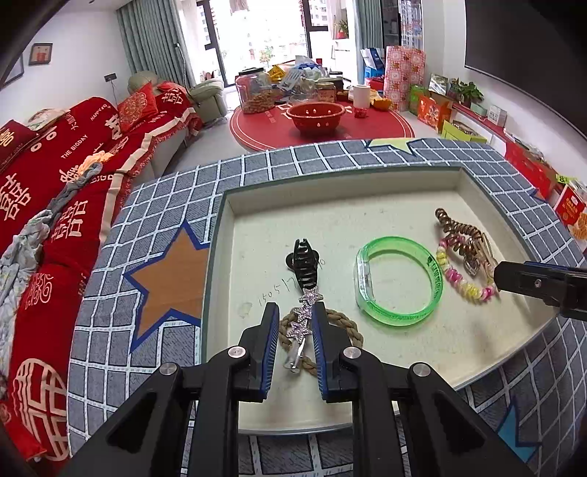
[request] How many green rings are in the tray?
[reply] There is one green ring in the tray.
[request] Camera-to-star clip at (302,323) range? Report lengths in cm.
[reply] Depth: 14.9 centimetres.
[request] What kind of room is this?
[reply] It looks like a living room, with a sofa and tables.
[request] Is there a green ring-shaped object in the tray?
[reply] Yes, a green ring is lying in the tray.
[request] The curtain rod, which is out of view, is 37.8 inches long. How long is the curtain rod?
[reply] The curtain rod is 37.8 inches long.
